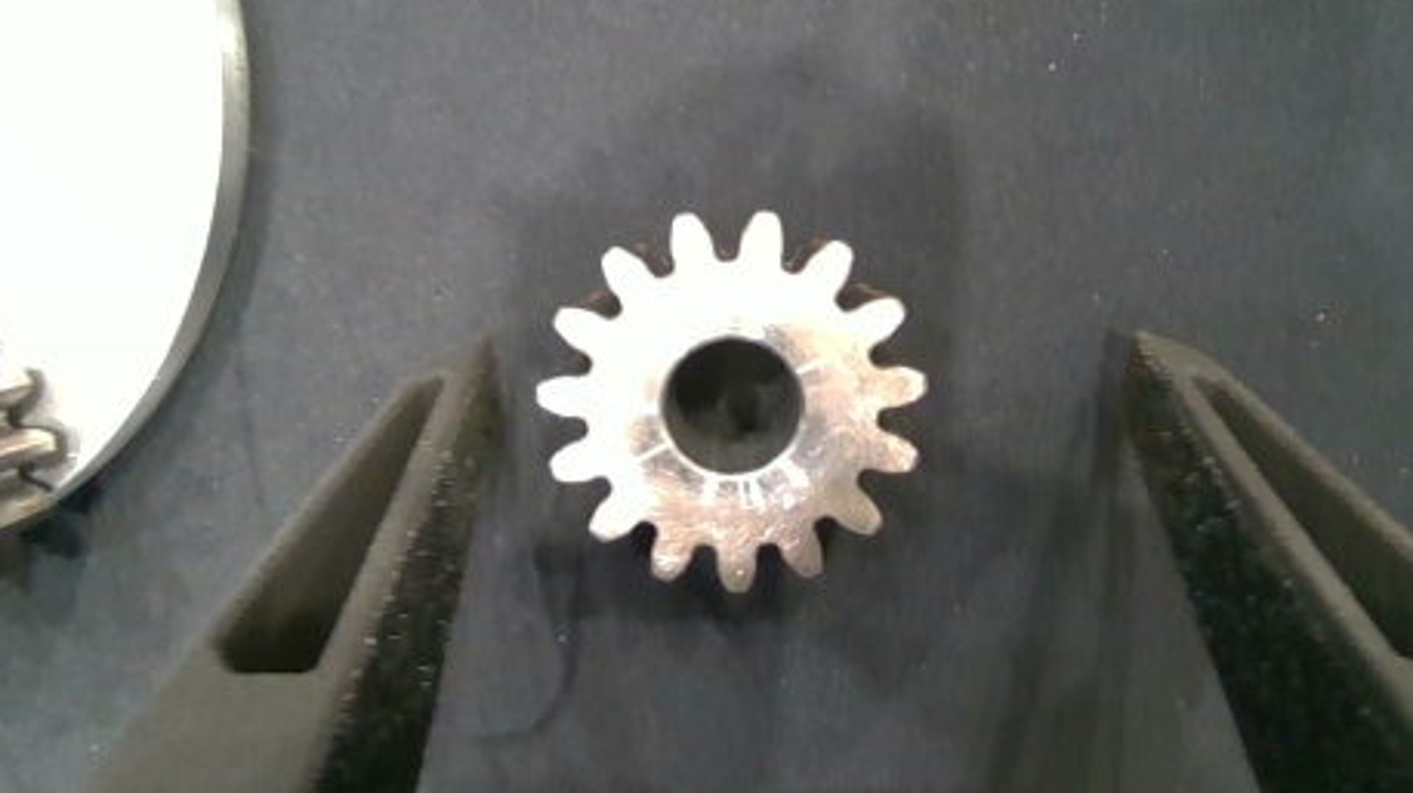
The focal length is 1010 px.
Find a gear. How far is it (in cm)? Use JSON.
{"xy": [735, 393], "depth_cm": 12.4}
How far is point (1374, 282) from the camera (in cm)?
12.8
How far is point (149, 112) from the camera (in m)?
0.122
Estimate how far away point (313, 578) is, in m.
0.091
